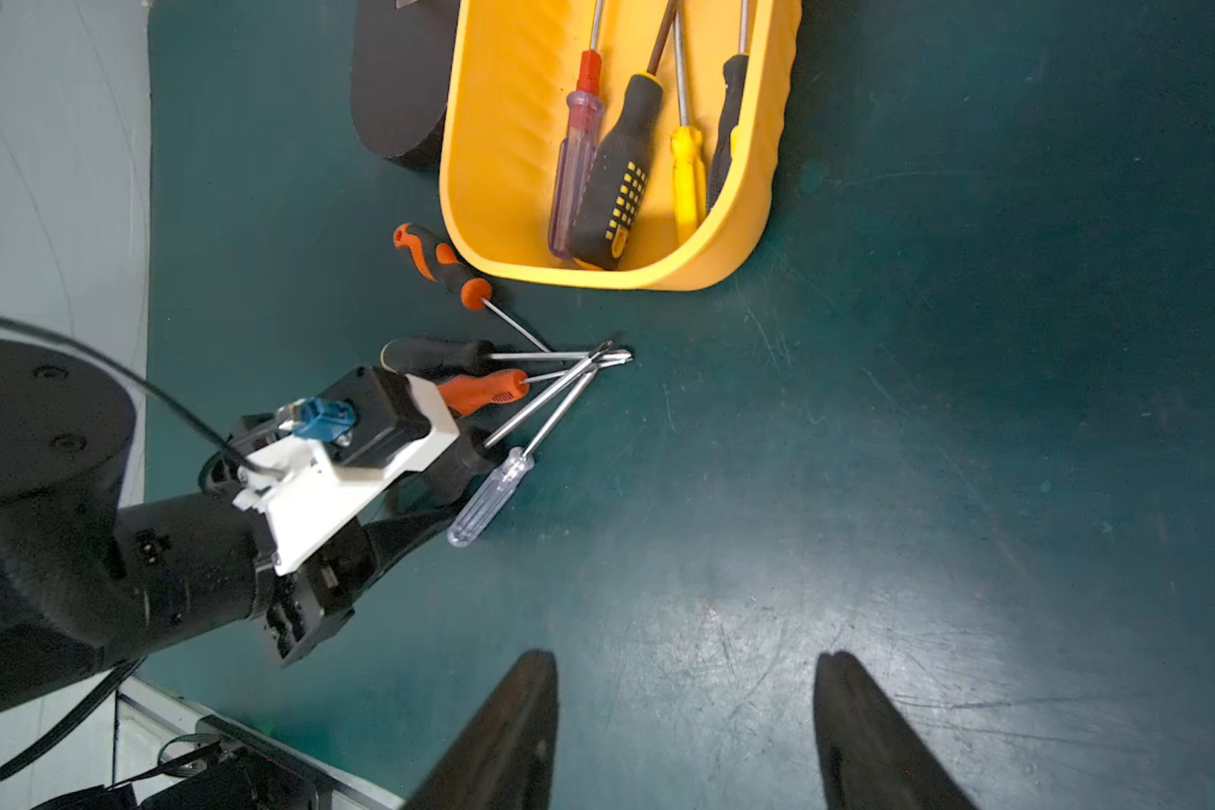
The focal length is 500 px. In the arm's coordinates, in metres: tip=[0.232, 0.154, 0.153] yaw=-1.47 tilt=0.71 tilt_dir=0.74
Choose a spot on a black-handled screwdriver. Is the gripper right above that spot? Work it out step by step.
Black-handled screwdriver: at (617, 183)
Spot straight below the gripper: (817, 550)
Gap right in the image ≈ -0.090 m
Gap up in the image ≈ 0.170 m
Image right, in the arm's axes = (cos(yaw), sin(yaw)) = (cos(-1.47), sin(-1.47)) = (0.101, -0.995)
Image up, in the arm's axes = (-sin(yaw), cos(yaw)) = (0.995, 0.101)
Move = gap right * image right + gap up * image up = -0.090 * (0.101, -0.995) + 0.170 * (0.995, 0.101) = (0.160, 0.107) m
Target = tip + move = (0.232, 0.154) + (0.160, 0.107) = (0.392, 0.261) m
Length of the move = sqrt(0.160^2 + 0.107^2) = 0.192 m
Lined up (within 0.02 m)? 0.192 >= 0.02, so no
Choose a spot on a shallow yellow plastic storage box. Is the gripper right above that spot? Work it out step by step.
Shallow yellow plastic storage box: at (528, 4)
Spot straight below the gripper: (817, 550)
Gap right in the image ≈ -0.135 m
Gap up in the image ≈ 0.264 m
Image right, in the arm's axes = (cos(yaw), sin(yaw)) = (cos(-1.47), sin(-1.47)) = (0.101, -0.995)
Image up, in the arm's axes = (-sin(yaw), cos(yaw)) = (0.995, 0.101)
Move = gap right * image right + gap up * image up = -0.135 * (0.101, -0.995) + 0.264 * (0.995, 0.101) = (0.249, 0.161) m
Target = tip + move = (0.232, 0.154) + (0.249, 0.161) = (0.481, 0.315) m
Length of the move = sqrt(0.249^2 + 0.161^2) = 0.297 m
Lined up (within 0.02 m)? 0.297 >= 0.02, so no
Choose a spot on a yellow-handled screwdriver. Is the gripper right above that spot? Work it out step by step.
Yellow-handled screwdriver: at (686, 143)
Spot straight below the gripper: (817, 550)
Gap right in the image ≈ -0.054 m
Gap up in the image ≈ 0.183 m
Image right, in the arm's axes = (cos(yaw), sin(yaw)) = (cos(-1.47), sin(-1.47)) = (0.101, -0.995)
Image up, in the arm's axes = (-sin(yaw), cos(yaw)) = (0.995, 0.101)
Move = gap right * image right + gap up * image up = -0.054 * (0.101, -0.995) + 0.183 * (0.995, 0.101) = (0.177, 0.072) m
Target = tip + move = (0.232, 0.154) + (0.177, 0.072) = (0.409, 0.226) m
Length of the move = sqrt(0.177^2 + 0.072^2) = 0.191 m
Lined up (within 0.02 m)? 0.191 >= 0.02, so no
